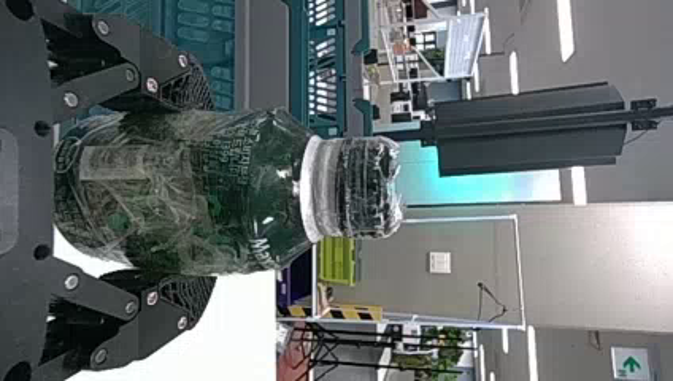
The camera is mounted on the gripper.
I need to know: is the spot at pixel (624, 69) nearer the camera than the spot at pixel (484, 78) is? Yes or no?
yes

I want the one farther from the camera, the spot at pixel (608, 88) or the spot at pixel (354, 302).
the spot at pixel (354, 302)

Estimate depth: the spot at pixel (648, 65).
approximately 2.51 m

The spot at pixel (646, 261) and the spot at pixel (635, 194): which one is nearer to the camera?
the spot at pixel (646, 261)

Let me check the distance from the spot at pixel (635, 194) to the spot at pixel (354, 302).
approximately 2.24 m

